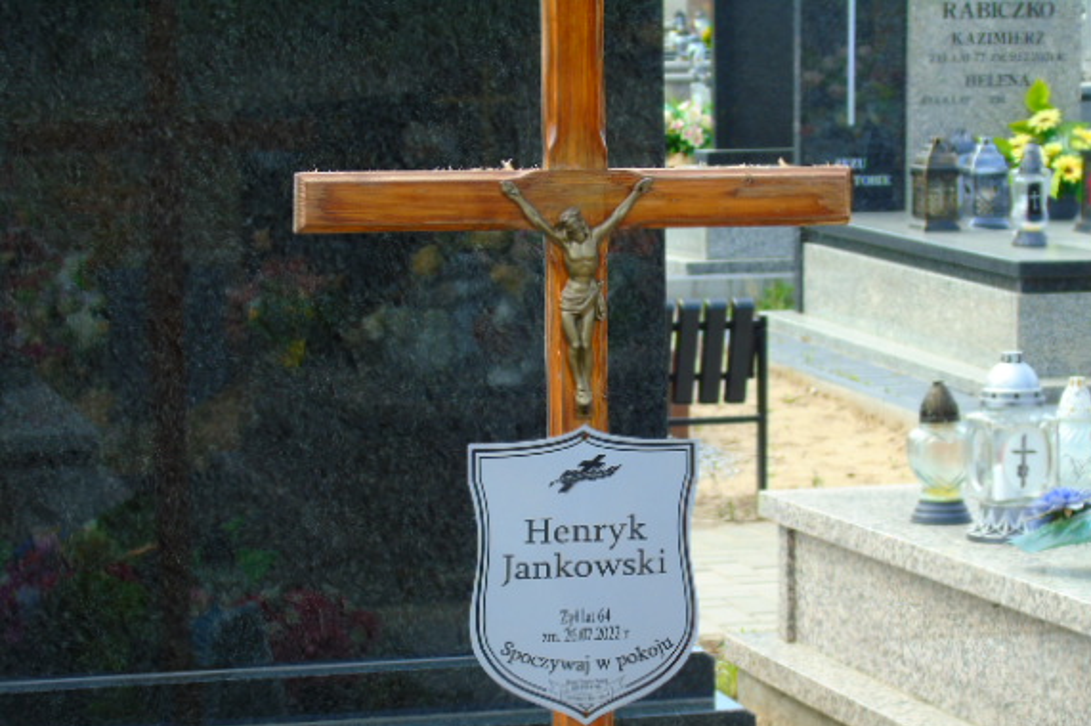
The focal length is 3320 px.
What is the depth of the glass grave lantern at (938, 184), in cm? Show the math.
Edge pixels: (936, 137), (935, 232)
True size ≈ 32.8 cm
Size in the image = sqrt((936 - 935)^2 + (232 - 137)^2) = 95 px
Distance from the camera = focal length * true size / size in the image = 3320 * 32.8 / 95 = 1146.3 cm
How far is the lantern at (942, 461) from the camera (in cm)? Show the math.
Edge pixels: (935, 380), (940, 525)
True size ≈ 25.5 cm
Size in the image = sqrt((940 - 935)^2 + (525 - 380)^2) = 145 px
Distance from the camera = focal length * true size / size in the image = 3320 * 25.5 / 145 = 583.9 cm
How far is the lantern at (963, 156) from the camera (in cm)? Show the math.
Edge pixels: (957, 129), (969, 213)
True size ≈ 30.6 cm
Size in the image = sqrt((969 - 957)^2 + (213 - 129)^2) = 85 px
Distance from the camera = focal length * true size / size in the image = 3320 * 30.6 / 85 = 1195.2 cm
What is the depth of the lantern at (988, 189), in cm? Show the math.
Edge pixels: (985, 137), (989, 229)
True size ≈ 32.5 cm
Size in the image = sqrt((989 - 985)^2 + (229 - 137)^2) = 92 px
Distance from the camera = focal length * true size / size in the image = 3320 * 32.5 / 92 = 1172.8 cm
